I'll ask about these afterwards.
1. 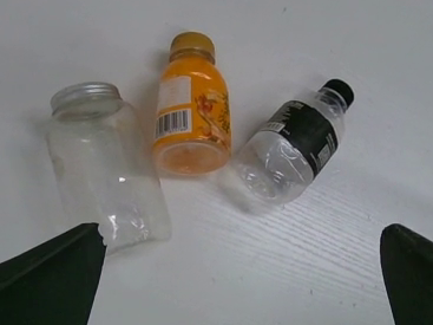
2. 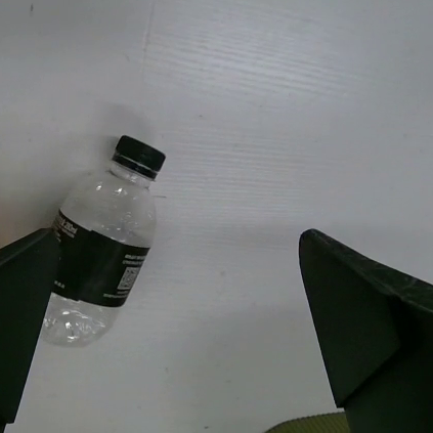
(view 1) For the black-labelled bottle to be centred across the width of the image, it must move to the left.
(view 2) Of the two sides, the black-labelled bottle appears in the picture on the left.
